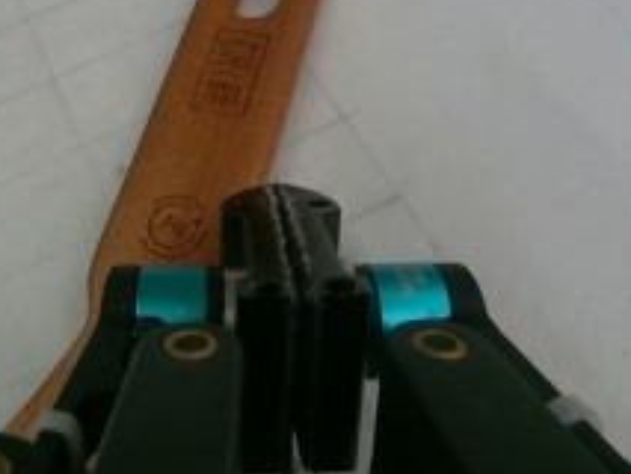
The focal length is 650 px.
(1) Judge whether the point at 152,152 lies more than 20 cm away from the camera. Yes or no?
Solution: no
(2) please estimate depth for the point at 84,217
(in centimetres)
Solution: about 12 cm
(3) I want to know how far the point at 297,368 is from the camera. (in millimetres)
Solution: about 74 mm
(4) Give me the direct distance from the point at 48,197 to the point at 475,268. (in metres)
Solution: about 0.08 m
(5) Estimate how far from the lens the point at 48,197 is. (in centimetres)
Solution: about 12 cm
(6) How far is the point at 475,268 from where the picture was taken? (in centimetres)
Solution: about 12 cm
